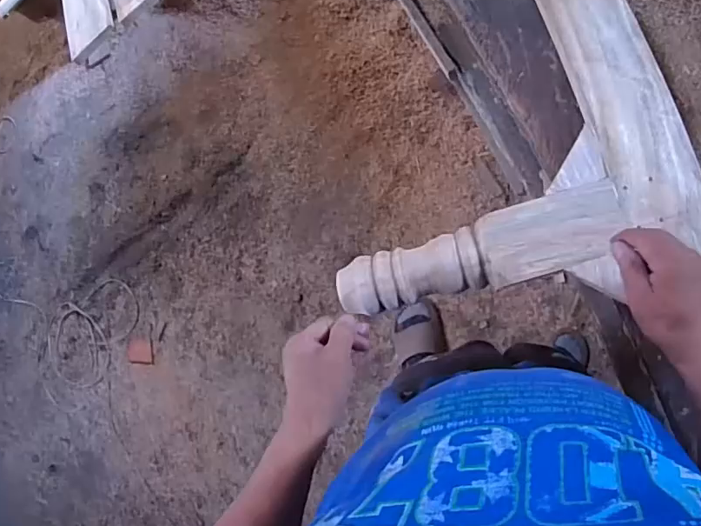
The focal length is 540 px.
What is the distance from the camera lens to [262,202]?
1489 mm

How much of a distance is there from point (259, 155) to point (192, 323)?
53.3 centimetres

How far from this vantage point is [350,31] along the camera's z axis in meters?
1.46

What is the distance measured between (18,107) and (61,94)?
0.27 metres

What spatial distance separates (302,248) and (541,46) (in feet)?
3.11

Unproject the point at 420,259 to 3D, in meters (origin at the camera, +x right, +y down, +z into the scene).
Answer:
(0.076, -0.003, 0.585)

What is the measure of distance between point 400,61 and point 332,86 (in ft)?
0.71

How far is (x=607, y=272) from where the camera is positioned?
51.0 centimetres

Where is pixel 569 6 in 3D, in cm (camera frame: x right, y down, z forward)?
(26.5, -30.6, 55.5)

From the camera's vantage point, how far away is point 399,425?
1.219 feet

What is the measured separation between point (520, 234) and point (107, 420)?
5.156 feet

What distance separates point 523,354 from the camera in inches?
34.09

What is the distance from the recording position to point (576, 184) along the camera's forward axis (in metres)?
0.53

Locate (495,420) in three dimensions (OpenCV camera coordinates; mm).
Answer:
(92, 104, 328)

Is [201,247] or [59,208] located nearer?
[201,247]

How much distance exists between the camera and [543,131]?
0.61 metres

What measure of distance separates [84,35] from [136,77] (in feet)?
2.86

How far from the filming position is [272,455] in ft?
1.52

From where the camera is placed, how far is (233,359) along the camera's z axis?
1.51 metres
